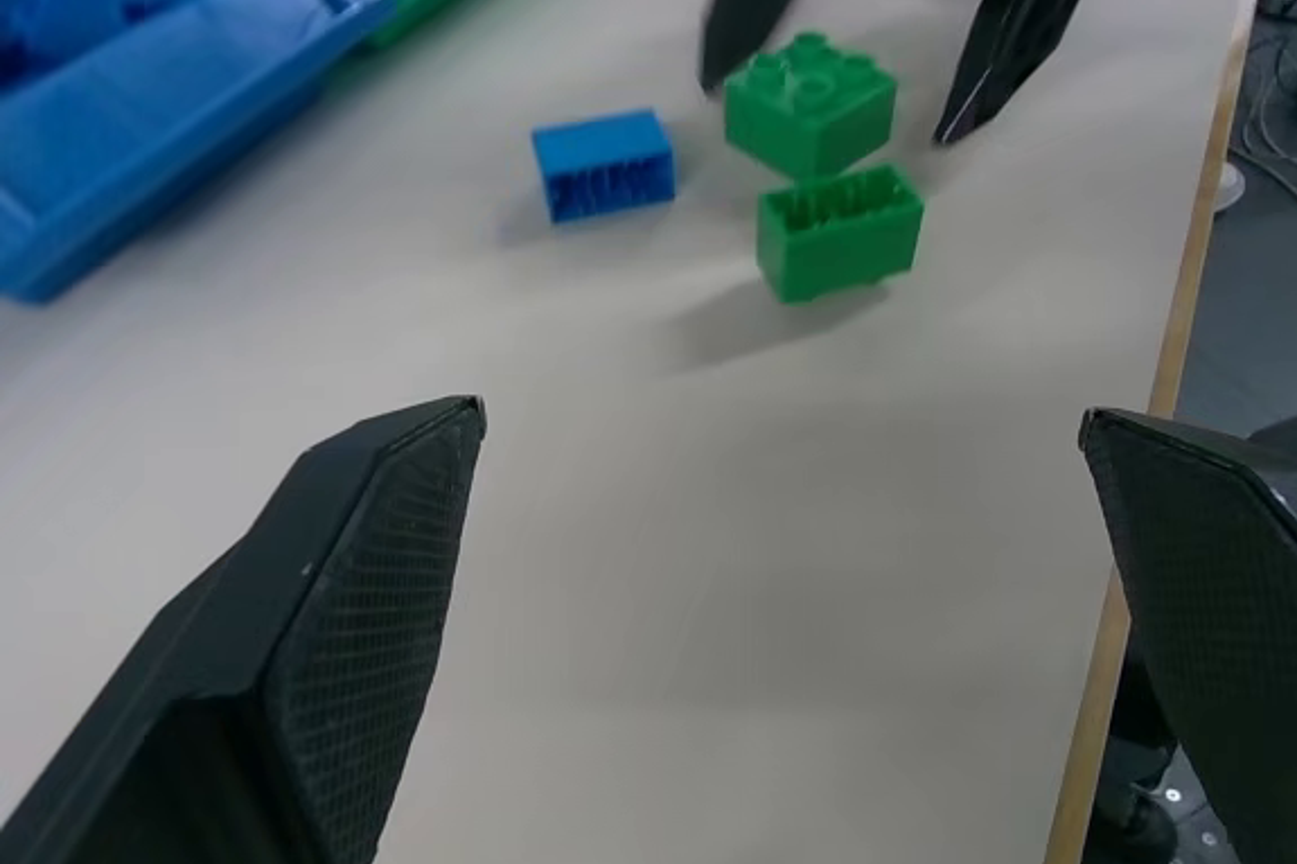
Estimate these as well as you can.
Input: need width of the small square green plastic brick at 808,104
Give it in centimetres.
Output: 4.2cm
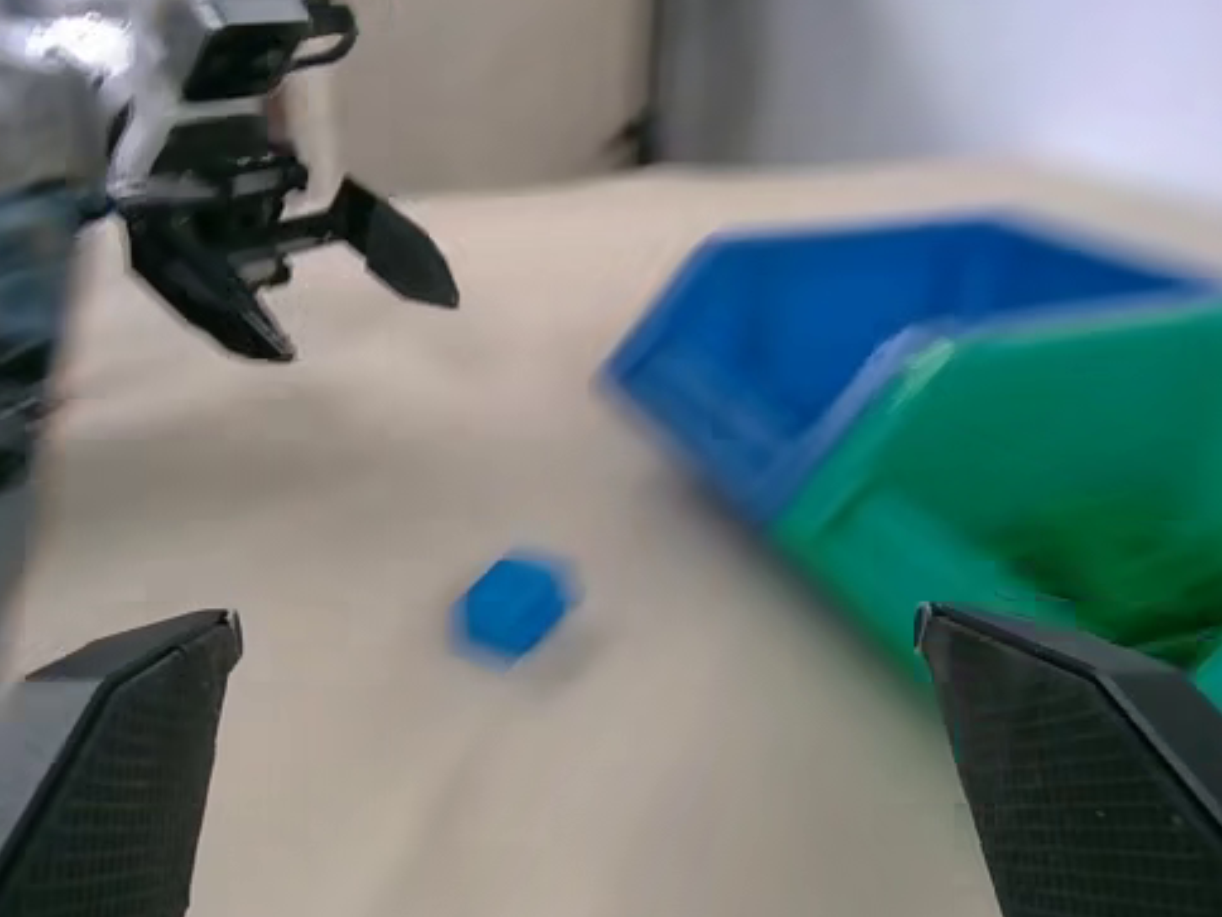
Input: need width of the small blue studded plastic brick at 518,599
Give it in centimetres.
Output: 2.5cm
